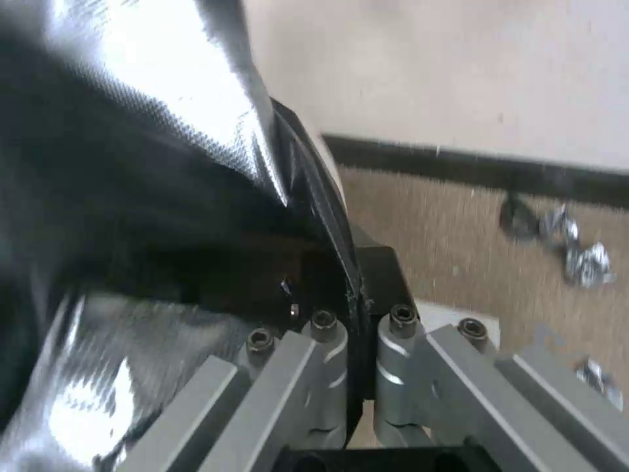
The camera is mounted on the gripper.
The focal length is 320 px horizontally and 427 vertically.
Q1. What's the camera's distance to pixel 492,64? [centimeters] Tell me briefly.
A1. 36.0 cm.

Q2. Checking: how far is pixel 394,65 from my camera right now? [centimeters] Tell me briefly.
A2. It's 40.1 cm away.

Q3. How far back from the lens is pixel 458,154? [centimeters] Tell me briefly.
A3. That's 48.1 cm.

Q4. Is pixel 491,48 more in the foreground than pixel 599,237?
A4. Yes

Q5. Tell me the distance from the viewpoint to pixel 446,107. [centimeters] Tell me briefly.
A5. Around 42.8 cm.

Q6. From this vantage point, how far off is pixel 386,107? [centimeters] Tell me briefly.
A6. 45.8 cm.

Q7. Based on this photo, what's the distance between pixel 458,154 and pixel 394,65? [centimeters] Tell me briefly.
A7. Straight line: 15.9 cm.

